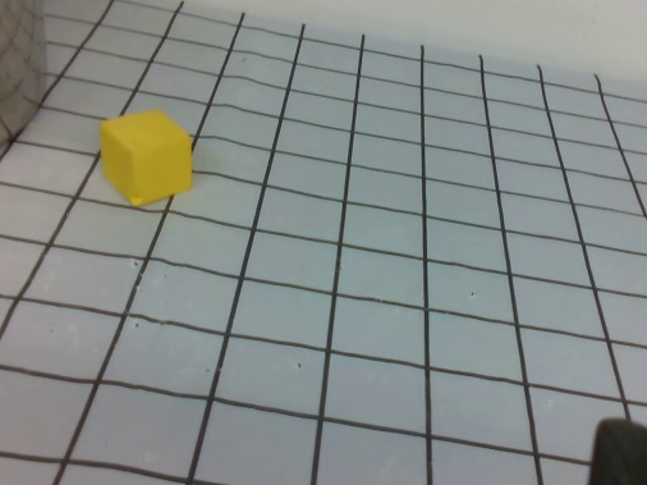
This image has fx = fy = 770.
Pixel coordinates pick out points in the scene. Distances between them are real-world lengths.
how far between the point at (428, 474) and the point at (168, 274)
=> 17.4 cm.
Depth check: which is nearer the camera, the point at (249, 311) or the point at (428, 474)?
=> The point at (428, 474).
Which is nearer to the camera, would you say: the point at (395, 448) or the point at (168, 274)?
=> The point at (395, 448).
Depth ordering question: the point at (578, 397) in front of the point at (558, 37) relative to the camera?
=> Yep.
